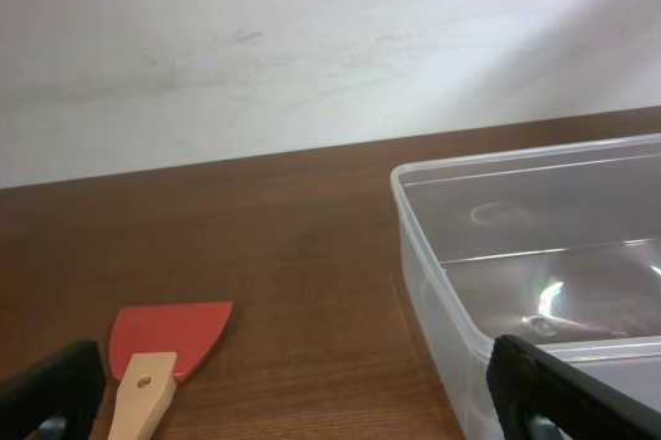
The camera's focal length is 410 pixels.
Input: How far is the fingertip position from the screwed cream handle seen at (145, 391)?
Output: Close to 8.6 inches.
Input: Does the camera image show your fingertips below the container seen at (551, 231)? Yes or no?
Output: Yes.
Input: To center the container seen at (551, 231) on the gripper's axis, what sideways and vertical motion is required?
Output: Go 8.6 inches right and 3.8 inches down.
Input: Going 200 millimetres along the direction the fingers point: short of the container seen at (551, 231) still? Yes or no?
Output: Yes.
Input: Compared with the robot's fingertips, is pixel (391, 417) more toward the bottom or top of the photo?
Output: Pixel (391, 417) is closer to the bottom edge than the robot's fingertips.
